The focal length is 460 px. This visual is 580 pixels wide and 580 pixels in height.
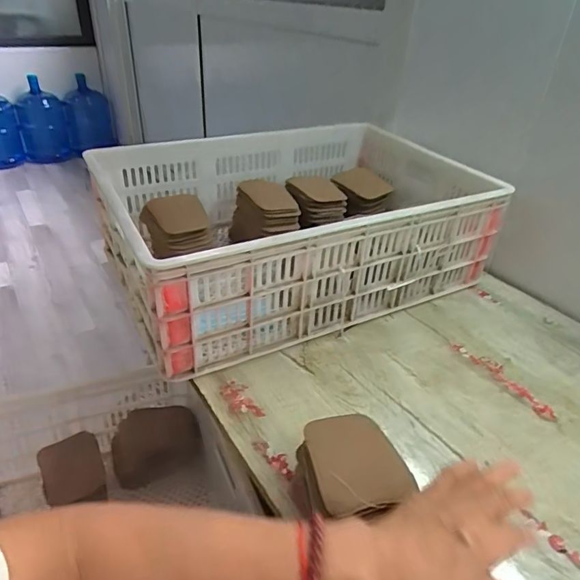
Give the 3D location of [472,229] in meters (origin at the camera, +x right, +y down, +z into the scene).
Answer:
(0.307, -0.102, 0.772)

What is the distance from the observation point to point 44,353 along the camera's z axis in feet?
5.05

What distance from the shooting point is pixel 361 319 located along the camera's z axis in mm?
740

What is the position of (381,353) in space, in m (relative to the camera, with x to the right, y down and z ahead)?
(0.137, 0.095, 0.682)

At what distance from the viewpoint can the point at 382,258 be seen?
69.7 centimetres

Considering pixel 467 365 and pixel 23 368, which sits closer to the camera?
pixel 467 365

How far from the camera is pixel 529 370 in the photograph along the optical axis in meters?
0.67

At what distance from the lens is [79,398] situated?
798mm

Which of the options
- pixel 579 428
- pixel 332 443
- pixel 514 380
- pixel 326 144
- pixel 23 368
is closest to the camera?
pixel 332 443

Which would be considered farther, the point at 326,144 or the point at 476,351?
the point at 326,144

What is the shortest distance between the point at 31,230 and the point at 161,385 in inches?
77.64

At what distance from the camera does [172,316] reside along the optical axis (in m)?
0.55

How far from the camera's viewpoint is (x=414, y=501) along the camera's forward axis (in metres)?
0.36

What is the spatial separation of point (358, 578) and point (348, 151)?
3.123 feet

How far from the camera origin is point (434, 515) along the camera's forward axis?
336 mm

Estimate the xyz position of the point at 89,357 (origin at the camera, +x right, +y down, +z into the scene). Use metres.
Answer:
(-0.678, 0.228, 1.553)

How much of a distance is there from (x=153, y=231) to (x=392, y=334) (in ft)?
1.56

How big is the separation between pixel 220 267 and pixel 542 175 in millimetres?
653

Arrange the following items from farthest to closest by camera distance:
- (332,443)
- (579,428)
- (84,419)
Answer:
(84,419)
(579,428)
(332,443)

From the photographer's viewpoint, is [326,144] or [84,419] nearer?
[84,419]

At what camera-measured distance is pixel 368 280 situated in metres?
0.71

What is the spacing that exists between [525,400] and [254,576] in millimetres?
478

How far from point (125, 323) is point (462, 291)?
1309 millimetres
